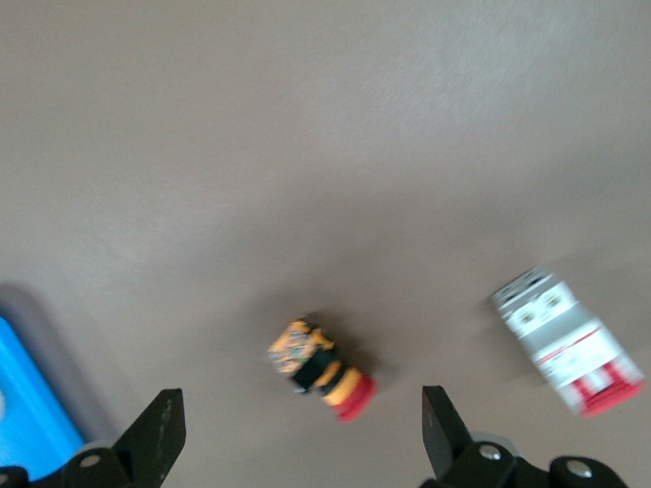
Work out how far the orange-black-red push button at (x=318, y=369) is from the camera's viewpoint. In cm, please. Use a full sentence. From where the picture was taken, the orange-black-red push button at (x=318, y=369) is about 28.1 cm away.
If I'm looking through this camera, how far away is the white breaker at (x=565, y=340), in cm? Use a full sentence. In this image, the depth of the white breaker at (x=565, y=340) is roughly 21.6 cm.
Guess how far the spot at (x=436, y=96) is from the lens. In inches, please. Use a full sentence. The spot at (x=436, y=96) lies at roughly 10.1 in from the camera.
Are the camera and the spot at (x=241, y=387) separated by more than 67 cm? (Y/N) N
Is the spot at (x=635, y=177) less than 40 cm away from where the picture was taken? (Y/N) Y
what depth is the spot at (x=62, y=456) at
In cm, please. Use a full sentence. The distance from the camera to the spot at (x=62, y=456) is 33.9 cm.
